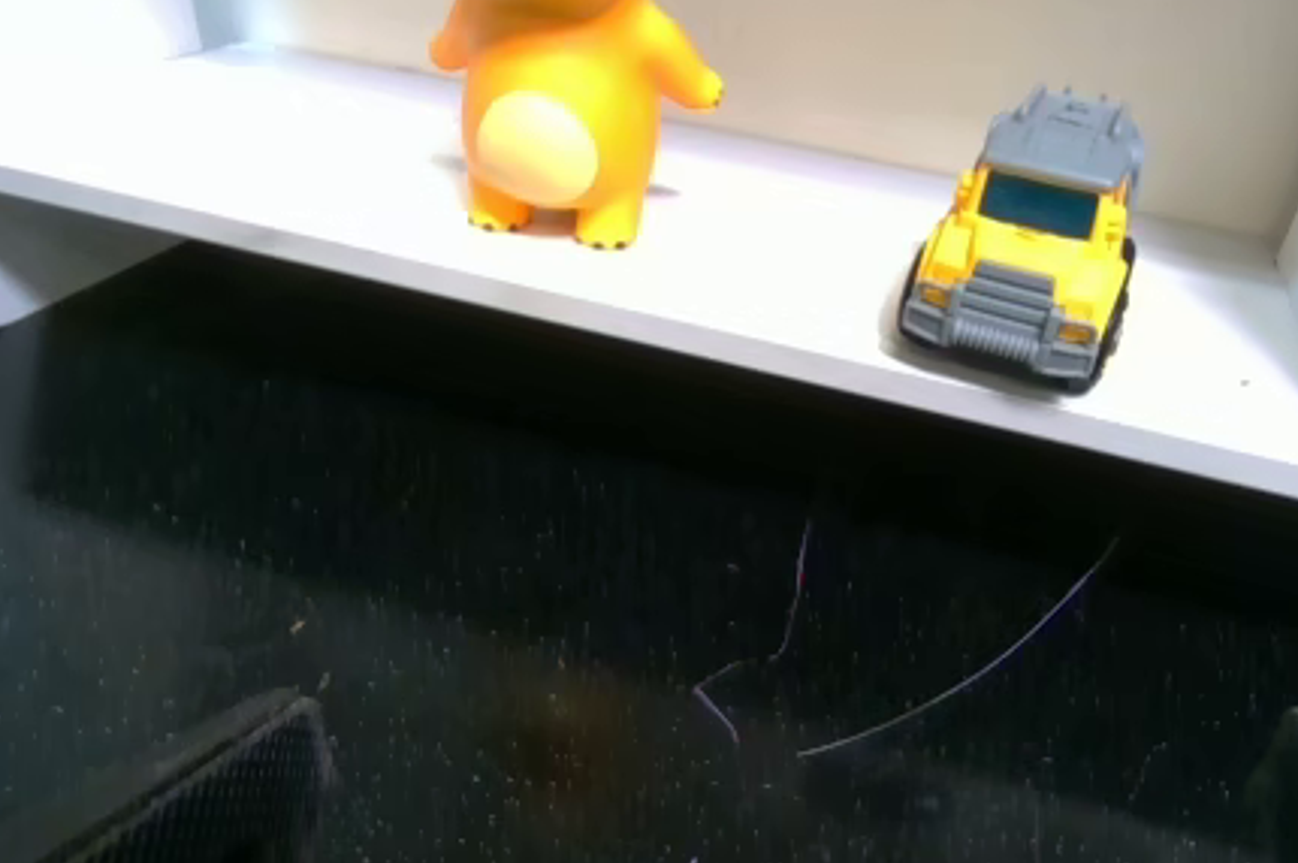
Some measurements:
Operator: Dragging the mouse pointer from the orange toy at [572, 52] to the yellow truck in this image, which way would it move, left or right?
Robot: right
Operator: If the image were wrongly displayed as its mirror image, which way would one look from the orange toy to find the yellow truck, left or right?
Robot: left
